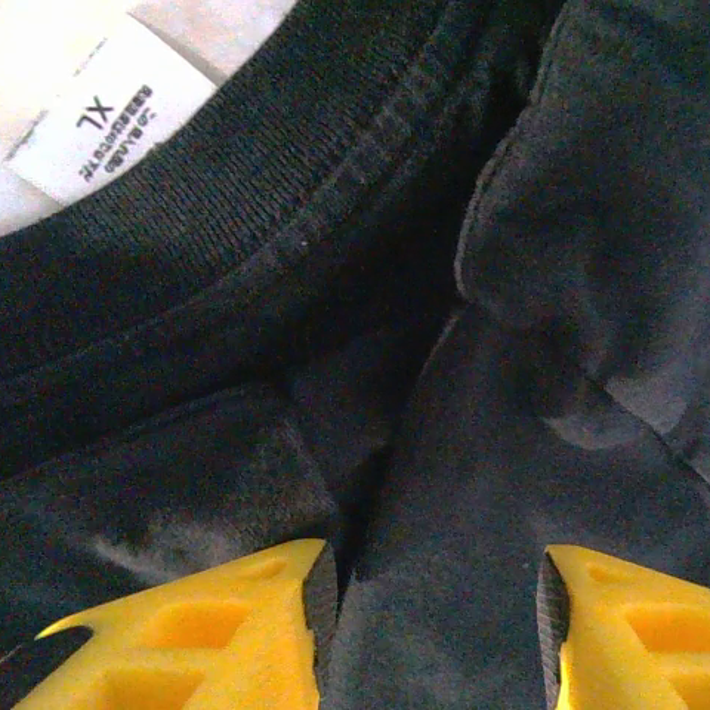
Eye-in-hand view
To place the white XL label at the black t-shirt seen at (561, 296), the robot would have to move it horizontally to the right in the image.
In this shot, the vertical image direction of the black t-shirt seen at (561, 296) with respect to the white XL label is down.
